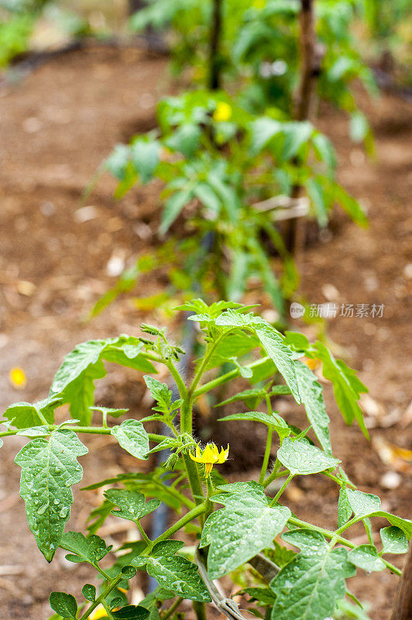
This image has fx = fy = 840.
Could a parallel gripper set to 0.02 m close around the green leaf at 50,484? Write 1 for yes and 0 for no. 0
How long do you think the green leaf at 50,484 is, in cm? Approx. 7.0 cm.
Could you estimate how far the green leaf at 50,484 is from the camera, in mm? Approx. 458 mm.
